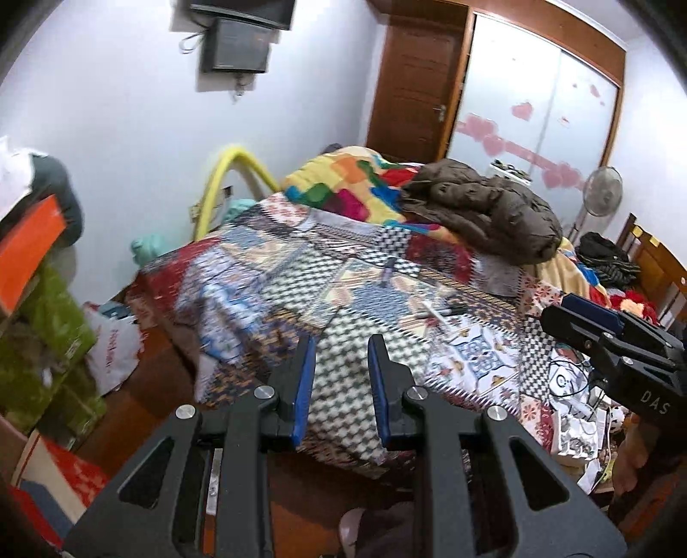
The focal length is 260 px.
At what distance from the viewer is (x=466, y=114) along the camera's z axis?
1754 mm

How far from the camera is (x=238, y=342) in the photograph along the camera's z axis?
44.2 centimetres

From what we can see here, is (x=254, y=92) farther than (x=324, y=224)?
Yes

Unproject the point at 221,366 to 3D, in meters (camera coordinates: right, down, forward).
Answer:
(-0.225, 0.166, 0.430)

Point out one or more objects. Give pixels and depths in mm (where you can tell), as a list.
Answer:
- green boxes (47,343)
- bed (356,274): 612 mm
- wardrobe (536,107): 1425 mm
- bright block-pattern blanket (343,180): 908 mm
- fan (603,191)

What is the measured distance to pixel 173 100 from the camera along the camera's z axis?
0.772 m

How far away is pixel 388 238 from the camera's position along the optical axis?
77.7cm

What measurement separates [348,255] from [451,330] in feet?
1.030

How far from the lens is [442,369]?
0.430 m

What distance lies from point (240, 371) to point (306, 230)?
513mm

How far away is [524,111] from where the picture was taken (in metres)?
1.498

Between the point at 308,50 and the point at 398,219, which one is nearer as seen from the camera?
the point at 398,219

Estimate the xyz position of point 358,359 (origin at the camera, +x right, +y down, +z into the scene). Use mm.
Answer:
(25, 141, 437)

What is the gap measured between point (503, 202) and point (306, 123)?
1.708 metres

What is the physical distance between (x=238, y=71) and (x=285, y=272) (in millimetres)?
1139

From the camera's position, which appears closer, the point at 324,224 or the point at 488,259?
the point at 488,259

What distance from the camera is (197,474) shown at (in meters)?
0.050

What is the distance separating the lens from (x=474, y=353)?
1.517 ft
